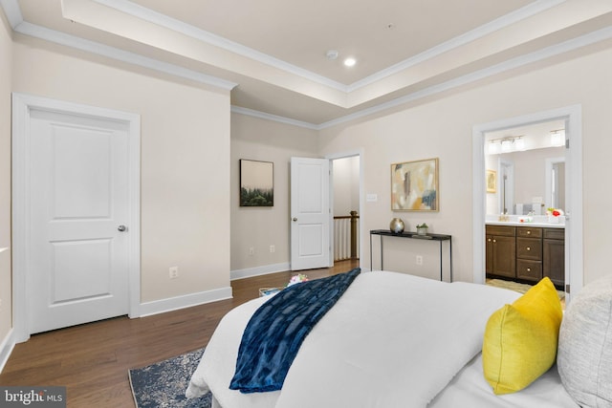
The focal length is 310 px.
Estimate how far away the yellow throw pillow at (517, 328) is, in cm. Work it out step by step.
Endpoints: (546, 277), (495, 394)
Physical span ≈ 39.3 cm
Span in the image = sqrt((546 - 495)^2 + (394 - 277)^2) = 128 px
Distance = focal length * physical span / span in the image = 310 * 39.3 / 128 = 95.2 cm
